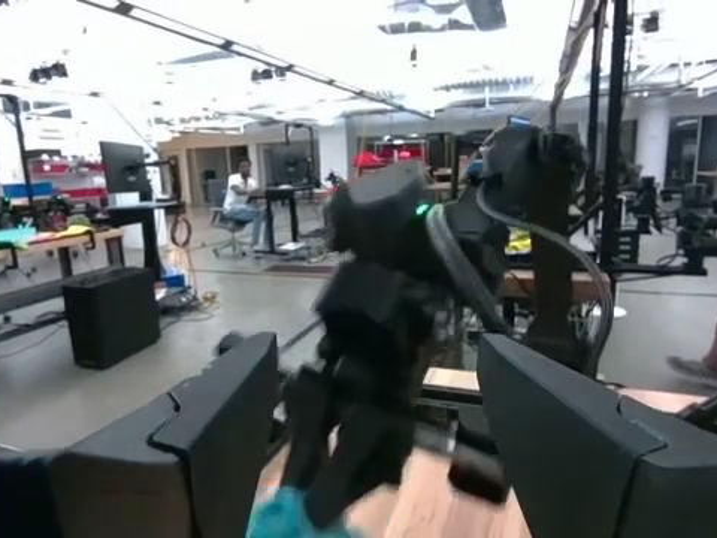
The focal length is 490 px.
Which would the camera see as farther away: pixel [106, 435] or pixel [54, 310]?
Pixel [54, 310].

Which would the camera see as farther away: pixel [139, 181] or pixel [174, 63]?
Pixel [174, 63].

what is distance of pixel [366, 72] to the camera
~5.31 metres.

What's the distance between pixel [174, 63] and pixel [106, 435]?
~6.00 metres.

